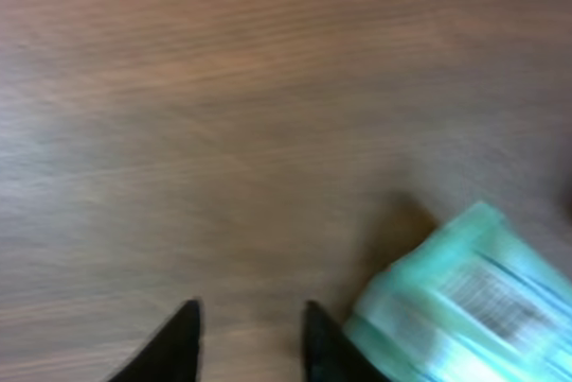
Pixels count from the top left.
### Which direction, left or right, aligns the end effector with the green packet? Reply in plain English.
To reach the green packet, the hand has to go right.

